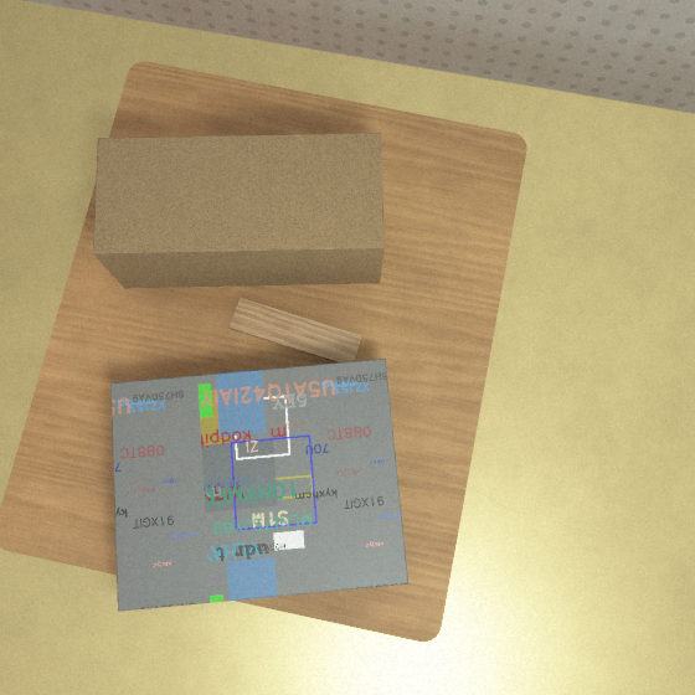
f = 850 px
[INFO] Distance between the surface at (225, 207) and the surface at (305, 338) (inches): 4.5
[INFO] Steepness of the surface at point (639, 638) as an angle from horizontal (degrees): 0
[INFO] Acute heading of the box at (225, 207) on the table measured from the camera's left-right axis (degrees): 1
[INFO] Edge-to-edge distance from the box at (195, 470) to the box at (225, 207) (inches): 2.6
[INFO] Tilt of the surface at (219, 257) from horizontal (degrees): 90
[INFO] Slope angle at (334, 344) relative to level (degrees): 0
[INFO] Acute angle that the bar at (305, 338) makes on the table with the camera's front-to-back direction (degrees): 73
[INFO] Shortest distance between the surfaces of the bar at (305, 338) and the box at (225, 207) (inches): 0.4
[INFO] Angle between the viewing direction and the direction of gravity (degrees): 12
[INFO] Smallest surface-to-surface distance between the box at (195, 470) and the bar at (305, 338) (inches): 0.2
